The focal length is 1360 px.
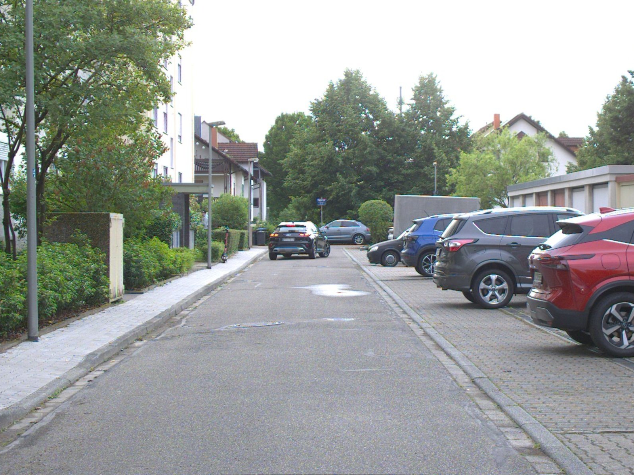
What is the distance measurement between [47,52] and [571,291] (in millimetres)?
8587

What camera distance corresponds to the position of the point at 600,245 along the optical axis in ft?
48.3

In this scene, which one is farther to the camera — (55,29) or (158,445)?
(55,29)

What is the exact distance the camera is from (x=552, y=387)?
12279 millimetres

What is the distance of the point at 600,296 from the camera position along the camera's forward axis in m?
14.6

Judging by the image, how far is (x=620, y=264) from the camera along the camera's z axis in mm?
14562

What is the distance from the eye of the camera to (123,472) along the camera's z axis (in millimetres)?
8162

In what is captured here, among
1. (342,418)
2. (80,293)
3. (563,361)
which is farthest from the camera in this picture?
(80,293)

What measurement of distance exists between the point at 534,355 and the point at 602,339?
785 millimetres

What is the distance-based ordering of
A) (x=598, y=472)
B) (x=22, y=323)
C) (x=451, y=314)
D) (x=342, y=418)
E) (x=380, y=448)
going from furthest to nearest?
(x=451, y=314) > (x=22, y=323) > (x=342, y=418) > (x=380, y=448) > (x=598, y=472)

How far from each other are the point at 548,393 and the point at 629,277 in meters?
3.11

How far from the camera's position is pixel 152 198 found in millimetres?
27920

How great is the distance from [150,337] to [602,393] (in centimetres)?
766

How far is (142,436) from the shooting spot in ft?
31.2

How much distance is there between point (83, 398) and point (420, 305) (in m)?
12.4

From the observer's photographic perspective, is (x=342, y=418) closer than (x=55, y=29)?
Yes

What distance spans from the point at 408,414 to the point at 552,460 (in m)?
1.99

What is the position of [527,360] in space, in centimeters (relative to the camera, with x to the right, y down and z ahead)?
(223, 129, 1442)

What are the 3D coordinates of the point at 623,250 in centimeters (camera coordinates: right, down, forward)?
(330, 14, 1463)

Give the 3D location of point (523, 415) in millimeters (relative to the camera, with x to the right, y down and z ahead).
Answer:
(1575, 1353, 10380)

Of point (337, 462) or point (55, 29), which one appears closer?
point (337, 462)

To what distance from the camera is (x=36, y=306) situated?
16407 mm

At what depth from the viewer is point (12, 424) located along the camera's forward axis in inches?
398
